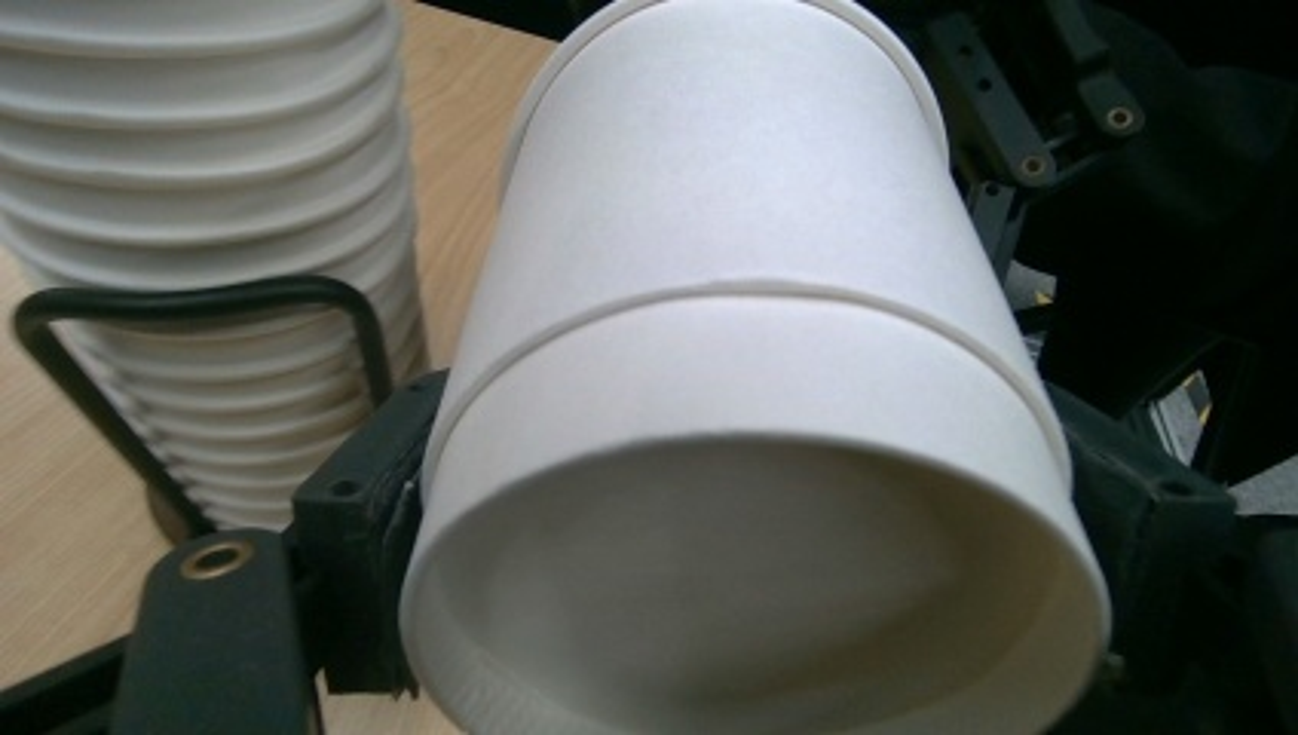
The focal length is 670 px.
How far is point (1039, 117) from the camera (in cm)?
15.2
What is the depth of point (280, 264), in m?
0.141
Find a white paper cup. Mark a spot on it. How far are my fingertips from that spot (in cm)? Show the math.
Where the fingertips would meet: at (709, 405), depth: about 11.2 cm
White paper cup: at (696, 292), depth: about 6.0 cm
Forward = object depth - fingertip depth = 6.0 - 11.2 = -5.2 cm
Right of the fingertips: about -0.6 cm
Down from the fingertips: about -1.3 cm
Total distance = sqrt(forward^2 + right^2 + down^2) = sqrt((-5.2)^2 + (-0.6)^2 + (-1.3)^2) = 5.4 cm
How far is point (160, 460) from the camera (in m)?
0.183
